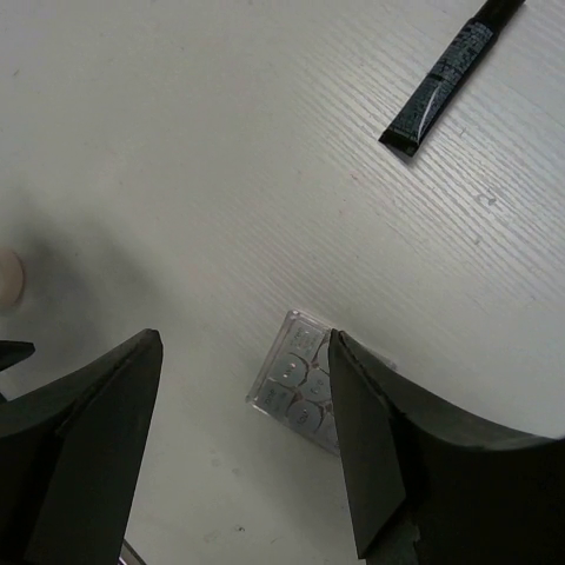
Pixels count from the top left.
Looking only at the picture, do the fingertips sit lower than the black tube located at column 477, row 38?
yes
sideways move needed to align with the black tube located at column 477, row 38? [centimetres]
right by 11.3 cm
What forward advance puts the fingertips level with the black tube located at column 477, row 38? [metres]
0.163 m
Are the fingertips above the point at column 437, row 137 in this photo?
no
